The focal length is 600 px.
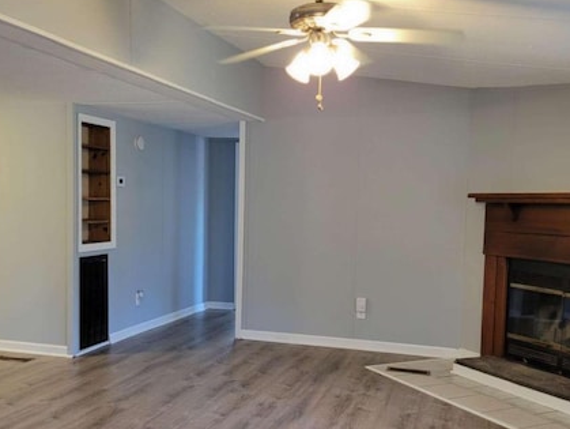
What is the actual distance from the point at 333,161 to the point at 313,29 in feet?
8.74

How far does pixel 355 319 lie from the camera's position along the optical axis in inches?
223

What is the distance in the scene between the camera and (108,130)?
217 inches

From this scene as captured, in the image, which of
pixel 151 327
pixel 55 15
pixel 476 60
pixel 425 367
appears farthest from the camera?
pixel 151 327

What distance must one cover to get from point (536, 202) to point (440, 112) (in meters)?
1.28

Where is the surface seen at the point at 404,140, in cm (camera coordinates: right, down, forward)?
(108, -66, 550)

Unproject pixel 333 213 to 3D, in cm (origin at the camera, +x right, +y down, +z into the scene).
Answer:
(46, -1, 572)

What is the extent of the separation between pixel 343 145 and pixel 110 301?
2.64 metres

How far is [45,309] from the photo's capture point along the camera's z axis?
16.8ft

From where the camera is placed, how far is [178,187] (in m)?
6.77

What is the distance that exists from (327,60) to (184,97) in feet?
5.38

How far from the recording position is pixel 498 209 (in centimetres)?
501

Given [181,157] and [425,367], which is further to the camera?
[181,157]

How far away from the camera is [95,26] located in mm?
3125

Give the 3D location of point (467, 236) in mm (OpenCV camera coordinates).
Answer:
(1604, 195, 5311)

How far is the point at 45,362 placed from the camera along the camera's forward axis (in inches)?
191

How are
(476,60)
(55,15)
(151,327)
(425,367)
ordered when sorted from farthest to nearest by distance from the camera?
(151,327)
(425,367)
(476,60)
(55,15)

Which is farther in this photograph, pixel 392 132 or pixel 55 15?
pixel 392 132

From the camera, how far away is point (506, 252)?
495 centimetres

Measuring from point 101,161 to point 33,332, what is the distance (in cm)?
165

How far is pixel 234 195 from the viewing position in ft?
24.7

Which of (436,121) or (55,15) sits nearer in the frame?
(55,15)

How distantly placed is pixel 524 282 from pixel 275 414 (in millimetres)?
2401
